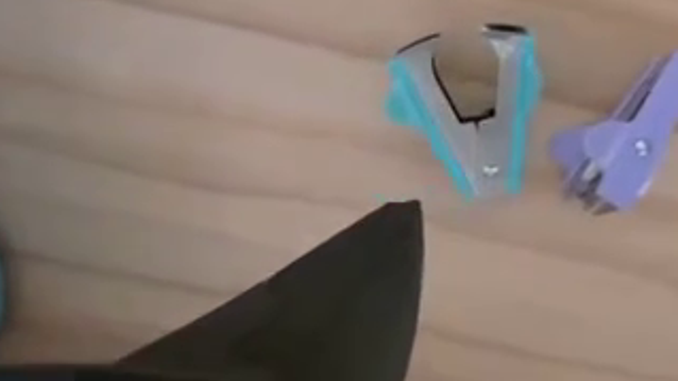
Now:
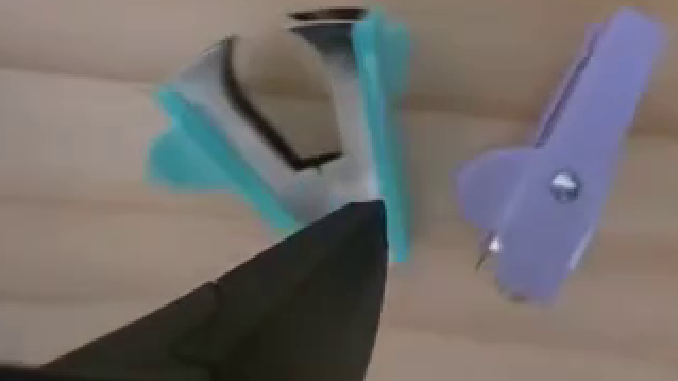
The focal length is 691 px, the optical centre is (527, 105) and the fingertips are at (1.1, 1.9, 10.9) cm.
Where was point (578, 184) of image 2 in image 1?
[649, 148]
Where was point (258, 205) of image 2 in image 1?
[435, 142]
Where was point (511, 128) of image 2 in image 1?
[588, 114]
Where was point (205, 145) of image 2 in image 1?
[414, 100]
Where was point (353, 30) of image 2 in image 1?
[521, 41]
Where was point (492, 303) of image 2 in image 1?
[574, 223]
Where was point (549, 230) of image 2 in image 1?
[631, 172]
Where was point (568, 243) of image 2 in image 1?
[640, 182]
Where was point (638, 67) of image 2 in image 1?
out of view
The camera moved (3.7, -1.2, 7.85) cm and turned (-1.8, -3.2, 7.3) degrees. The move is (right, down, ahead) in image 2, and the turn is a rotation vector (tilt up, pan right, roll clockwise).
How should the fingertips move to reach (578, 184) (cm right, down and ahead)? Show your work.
In image 1: (649, 148)
Lens distortion: small
Corrected for the turn = (649, 148) rotated by (1.8, 3.2, -7.3) degrees = (692, 108)
Parallax in x = 692 - 578 = 114 px
Pixels from centre = 692 - 527 = 165 px
Depth = (focal length * move right - pixels from centre * move ahead) / parallax = (691 * 3.7 - 165 * 7.85) / 114 = (2556.7 - 1295.25) / 114 = 1261.45 / 114 = 11.1 cm
Right of the camera = (x - centre x) * depth / focal length = (578 - 527) * 11.1 / 691 = 0.8 cm
Down from the camera = (y - centre y) * depth / focal length = (184 - 105) * 11.1 / 691 = 1.3 cm
From the fingertips = (right, down, depth) - fingertips = (0.8, 1.3, 11.1) - (1.1, 1.9, 10.9) = (-0.3, -0.6, 0.2) cm
If I closed now, would that point be between the fingertips? yes
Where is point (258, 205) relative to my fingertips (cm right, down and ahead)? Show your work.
In image 1: (435, 142)
Lens distortion: small
Corrected for the turn = (435, 142) rotated by (1.8, 3.2, -7.3) degrees = (478, 129)
Parallax in x = 478 - 258 = 220 px
Pixels from centre = 478 - 527 = -49 px
Depth = (focal length * move right - pixels from centre * move ahead) / parallax = (691 * 3.7 - (-49) * 7.85) / 220 = (2556.7 - (-384.65)) / 220 = 2941.35 / 220 = 13.4 cm
Right of the camera = (x - centre x) * depth / focal length = (258 - 527) * 13.4 / 691 = -5.2 cm
Down from the camera = (y - centre y) * depth / focal length = (205 - 105) * 13.4 / 691 = 1.9 cm
From the fingertips = (right, down, depth) - fingertips = (-5.2, 1.9, 13.4) - (1.1, 1.9, 10.9) = (-6.3, 0.0, 2.5) cm
If I closed now, would that point be between the fingertips? no
